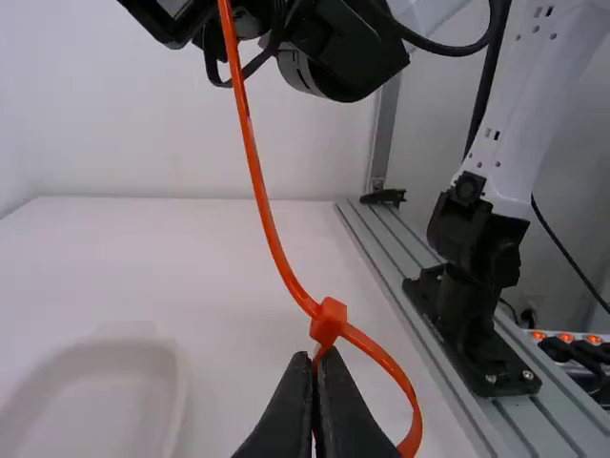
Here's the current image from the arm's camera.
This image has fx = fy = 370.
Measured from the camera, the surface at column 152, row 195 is 88.1 cm away.
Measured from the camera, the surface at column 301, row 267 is 62.2 cm away.
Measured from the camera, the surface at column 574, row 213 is 104.4 cm away.
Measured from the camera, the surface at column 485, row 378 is 35.5 cm away.
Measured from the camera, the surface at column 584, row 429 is 33.2 cm away.
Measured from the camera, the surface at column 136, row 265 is 58.1 cm away.
